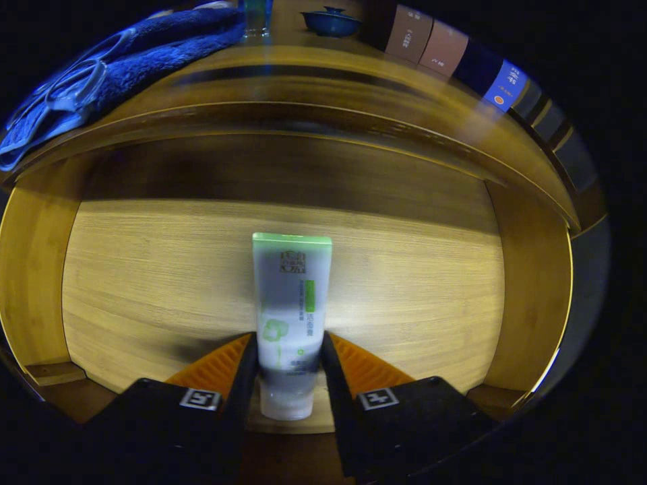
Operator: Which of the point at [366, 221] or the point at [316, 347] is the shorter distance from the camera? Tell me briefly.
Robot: The point at [316, 347] sits closer.
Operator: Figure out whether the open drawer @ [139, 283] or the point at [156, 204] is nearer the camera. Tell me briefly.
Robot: The open drawer @ [139, 283] is in front.
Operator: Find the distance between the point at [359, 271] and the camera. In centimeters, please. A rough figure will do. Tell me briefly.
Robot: Roughly 16 cm from the viewpoint.
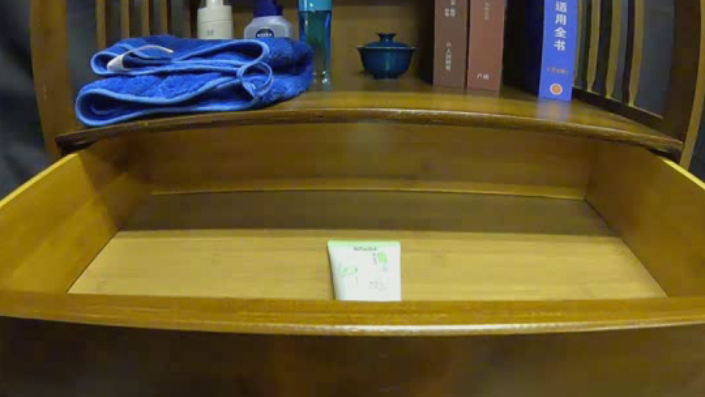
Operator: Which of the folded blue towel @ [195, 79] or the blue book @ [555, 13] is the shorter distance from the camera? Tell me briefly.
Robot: The folded blue towel sits closer.
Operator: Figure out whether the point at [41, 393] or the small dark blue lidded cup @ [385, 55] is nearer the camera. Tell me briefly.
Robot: The point at [41, 393] is in front.
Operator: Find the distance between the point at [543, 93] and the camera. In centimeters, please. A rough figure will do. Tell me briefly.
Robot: Roughly 45 cm from the viewpoint.
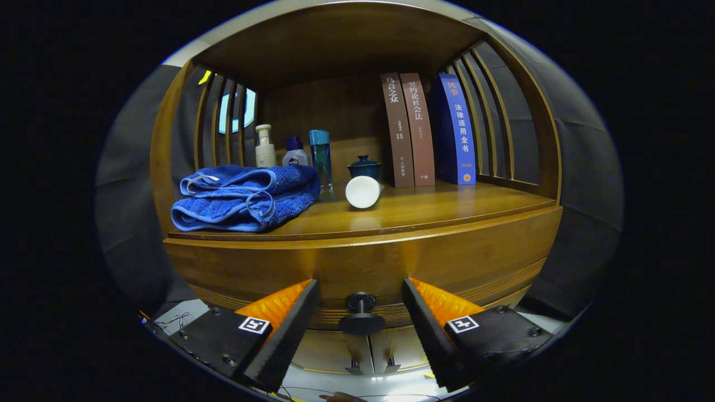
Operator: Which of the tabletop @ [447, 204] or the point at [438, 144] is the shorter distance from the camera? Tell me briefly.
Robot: The tabletop @ [447, 204] sits closer.
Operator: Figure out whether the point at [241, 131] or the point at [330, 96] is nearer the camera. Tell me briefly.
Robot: The point at [241, 131] is in front.
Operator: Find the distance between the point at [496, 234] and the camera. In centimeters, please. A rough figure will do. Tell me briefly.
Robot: Roughly 12 cm from the viewpoint.
